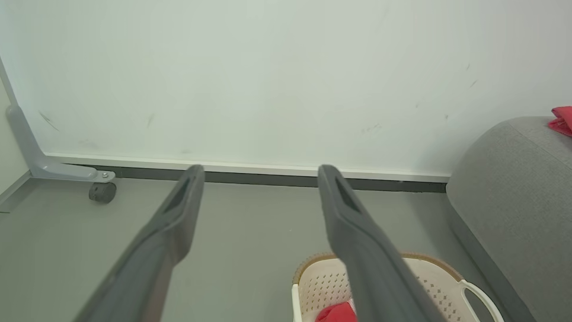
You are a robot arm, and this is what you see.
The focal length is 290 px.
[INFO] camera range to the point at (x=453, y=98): 0.74 m
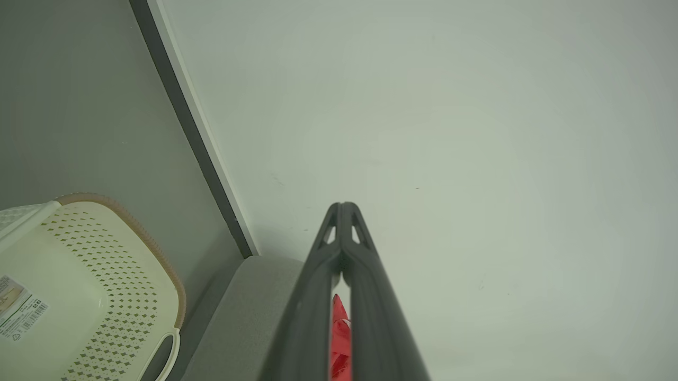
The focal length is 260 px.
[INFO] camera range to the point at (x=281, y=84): 0.56 m
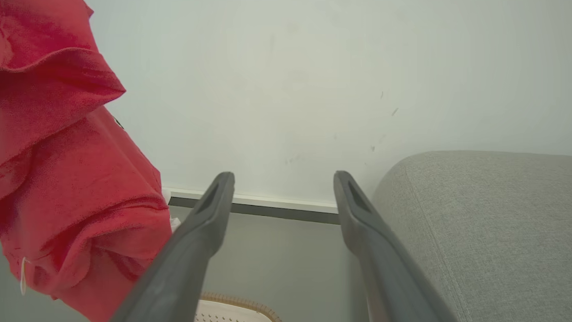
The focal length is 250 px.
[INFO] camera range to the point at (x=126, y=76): 0.61 m
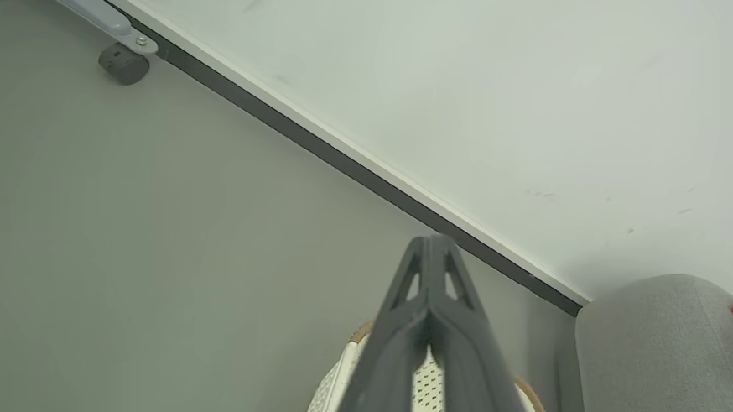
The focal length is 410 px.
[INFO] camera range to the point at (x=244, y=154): 0.71 m
